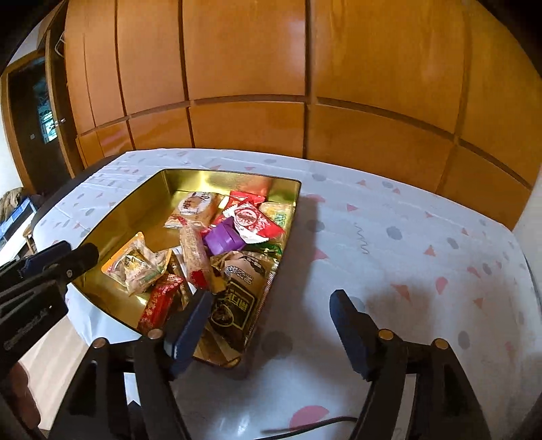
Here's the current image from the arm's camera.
Is a gripper opening of 0.03 meters too small to fit around the red-and-white packet located at (254, 228)? (Y/N)
Y
Horizontal direction for moving the gold tin tray located at (144, 211) to the red-and-white packet located at (254, 228)? (left/right)
right
